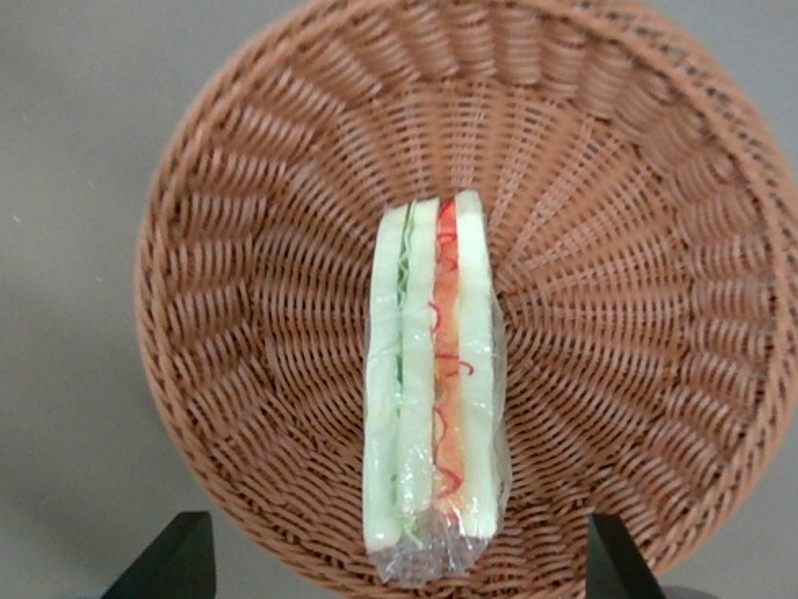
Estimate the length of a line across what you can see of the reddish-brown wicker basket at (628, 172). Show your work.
Actual size ≈ 28.9 cm
Opposite edges: (167, 424), (780, 157)
Apparent size = √((780 - 167)² + (424 - 157)²) = 669 px
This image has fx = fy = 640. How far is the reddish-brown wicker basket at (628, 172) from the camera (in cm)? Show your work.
Distance from the camera = focal length × actual size / apparent size = 640 × 28.9 / 669 = 27.6 cm
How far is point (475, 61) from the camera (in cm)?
27.9
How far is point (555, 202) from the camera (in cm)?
29.7
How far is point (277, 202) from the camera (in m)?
0.31
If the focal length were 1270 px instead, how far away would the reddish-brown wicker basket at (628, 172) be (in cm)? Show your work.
Distance from the camera = focal length × actual size / apparent size = 1270 × 28.9 / 669 = 54.9 cm
